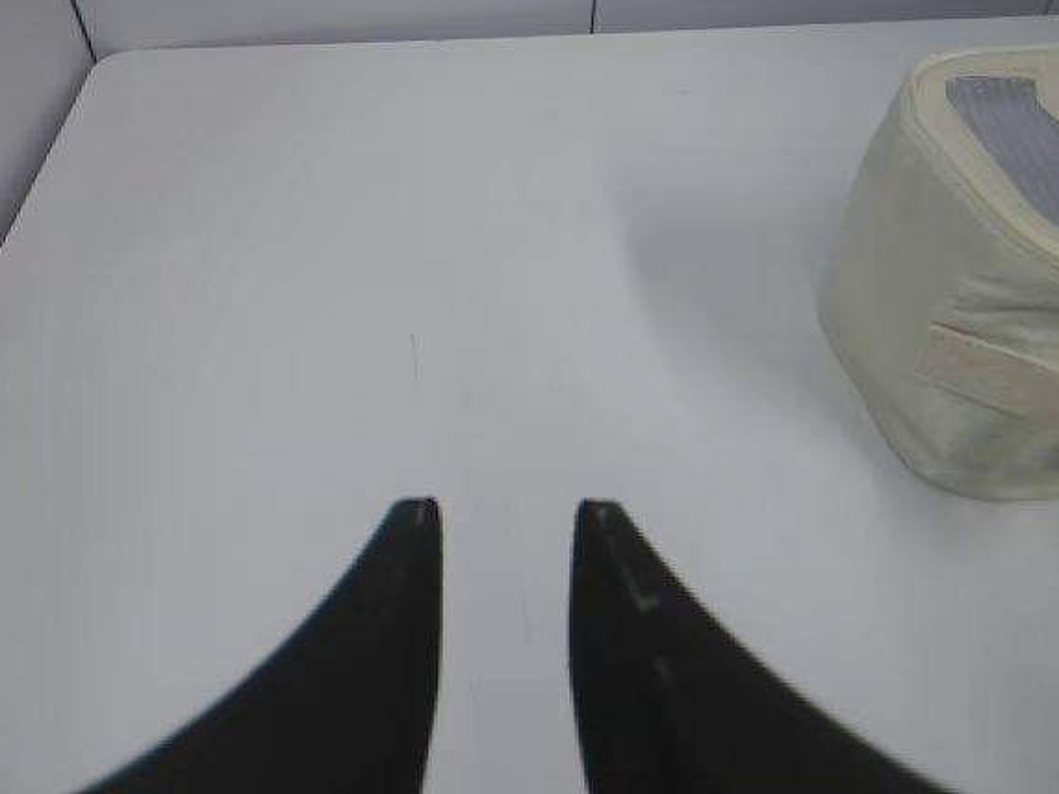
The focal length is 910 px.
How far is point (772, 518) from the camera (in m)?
0.421
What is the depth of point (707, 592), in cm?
39.6
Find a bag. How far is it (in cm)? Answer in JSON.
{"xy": [967, 301], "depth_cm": 35.0}
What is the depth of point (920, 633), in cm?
38.2
